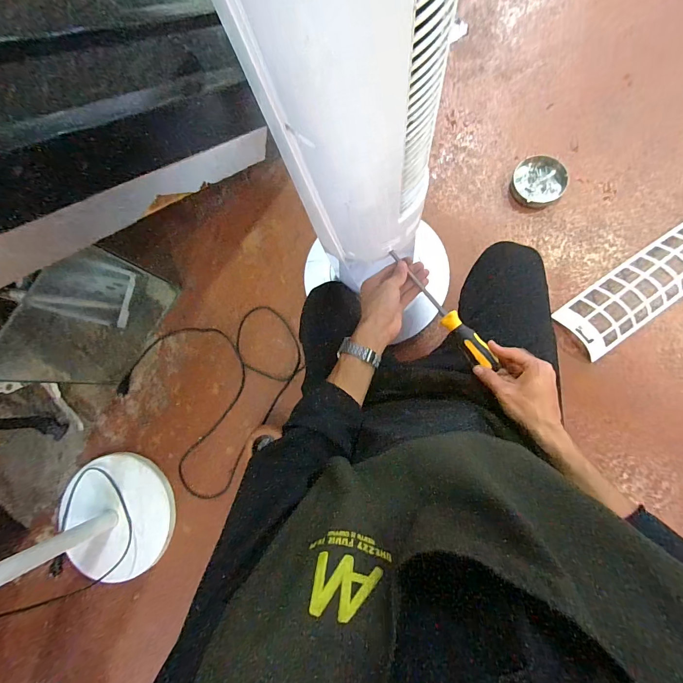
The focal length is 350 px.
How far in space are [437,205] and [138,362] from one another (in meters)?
0.866

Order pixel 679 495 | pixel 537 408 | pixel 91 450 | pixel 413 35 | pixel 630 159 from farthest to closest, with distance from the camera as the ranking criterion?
pixel 91 450, pixel 630 159, pixel 679 495, pixel 537 408, pixel 413 35

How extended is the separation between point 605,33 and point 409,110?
1.012m

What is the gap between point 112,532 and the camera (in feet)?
2.725

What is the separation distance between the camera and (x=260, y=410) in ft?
2.846

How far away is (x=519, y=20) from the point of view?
0.906 meters

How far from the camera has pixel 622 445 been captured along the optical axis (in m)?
0.751

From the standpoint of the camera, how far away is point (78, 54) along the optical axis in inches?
19.73

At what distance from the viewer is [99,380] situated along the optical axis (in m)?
0.872

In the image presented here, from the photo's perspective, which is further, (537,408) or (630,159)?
(630,159)

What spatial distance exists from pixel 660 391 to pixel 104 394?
4.246ft

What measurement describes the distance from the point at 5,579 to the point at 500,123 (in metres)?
1.421

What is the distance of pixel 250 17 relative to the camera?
0.751ft

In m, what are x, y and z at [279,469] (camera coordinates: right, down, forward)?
(-0.068, 0.141, 0.388)

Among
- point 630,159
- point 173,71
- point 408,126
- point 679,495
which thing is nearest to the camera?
point 408,126

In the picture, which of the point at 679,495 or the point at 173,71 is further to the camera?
the point at 679,495

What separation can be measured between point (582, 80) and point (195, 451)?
1.318 meters

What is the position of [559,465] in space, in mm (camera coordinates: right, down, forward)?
(253, 144, 408)

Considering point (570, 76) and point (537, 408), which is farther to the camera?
point (570, 76)

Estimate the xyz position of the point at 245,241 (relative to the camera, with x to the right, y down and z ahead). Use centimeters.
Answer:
(-25.2, -26.2, 91.9)

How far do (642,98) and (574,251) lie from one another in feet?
1.369

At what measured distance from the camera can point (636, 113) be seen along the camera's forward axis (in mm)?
840

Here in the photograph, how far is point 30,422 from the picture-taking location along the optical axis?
0.853 metres
